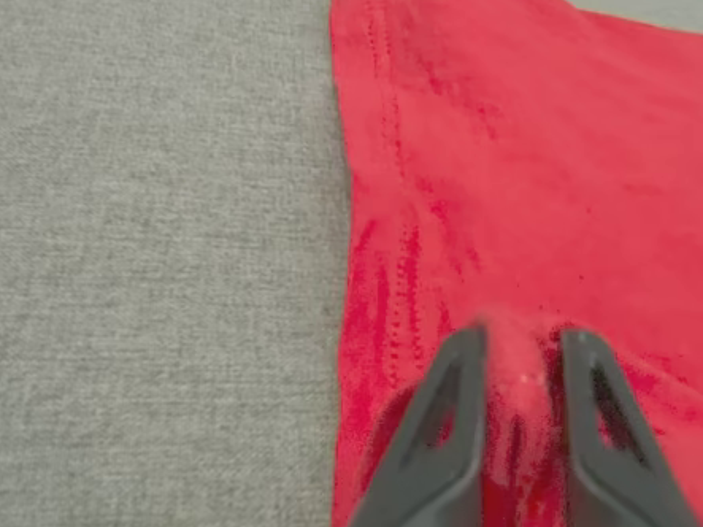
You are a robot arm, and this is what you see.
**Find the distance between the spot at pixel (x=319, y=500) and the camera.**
The camera is 14 cm from the spot at pixel (x=319, y=500).

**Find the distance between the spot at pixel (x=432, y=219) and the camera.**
The camera is 18 cm from the spot at pixel (x=432, y=219).

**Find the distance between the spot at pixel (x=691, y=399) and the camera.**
The camera is 15 cm from the spot at pixel (x=691, y=399).

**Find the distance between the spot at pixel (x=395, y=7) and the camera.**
The camera is 24 cm from the spot at pixel (x=395, y=7).

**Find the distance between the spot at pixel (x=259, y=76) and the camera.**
The camera is 23 cm from the spot at pixel (x=259, y=76).

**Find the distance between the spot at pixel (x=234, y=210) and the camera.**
The camera is 19 cm from the spot at pixel (x=234, y=210).

